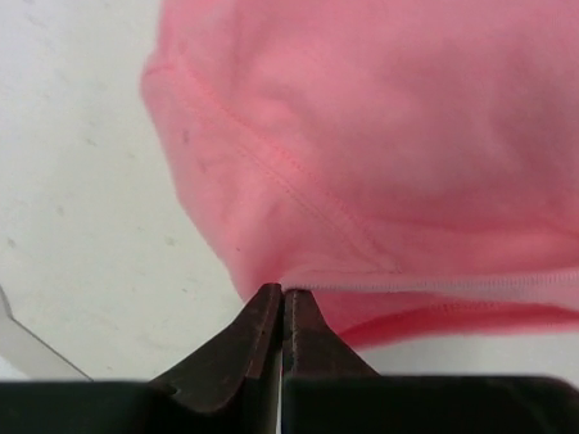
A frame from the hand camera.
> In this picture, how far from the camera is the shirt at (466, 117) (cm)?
15.5 centimetres
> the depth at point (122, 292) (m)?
0.218 metres
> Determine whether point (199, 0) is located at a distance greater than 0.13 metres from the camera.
yep
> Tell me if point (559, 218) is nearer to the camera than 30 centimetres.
yep
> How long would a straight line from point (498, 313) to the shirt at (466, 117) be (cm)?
6.6 centimetres
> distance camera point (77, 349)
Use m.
0.235 metres
